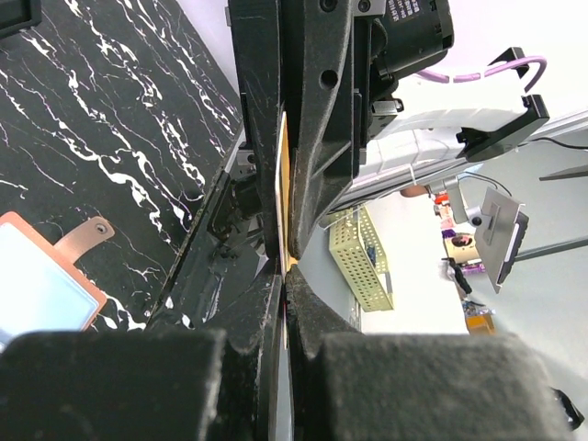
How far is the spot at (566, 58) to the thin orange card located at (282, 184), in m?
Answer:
0.730 metres
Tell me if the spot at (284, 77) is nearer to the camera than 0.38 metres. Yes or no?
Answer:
Yes
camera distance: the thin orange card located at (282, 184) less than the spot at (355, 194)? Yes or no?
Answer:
Yes
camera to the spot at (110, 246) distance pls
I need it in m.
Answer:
0.342 metres
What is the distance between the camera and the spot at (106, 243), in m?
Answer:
0.339 metres
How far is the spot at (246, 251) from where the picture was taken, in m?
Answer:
0.553 metres
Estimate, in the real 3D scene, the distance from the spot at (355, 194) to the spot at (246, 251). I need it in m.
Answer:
0.370 metres
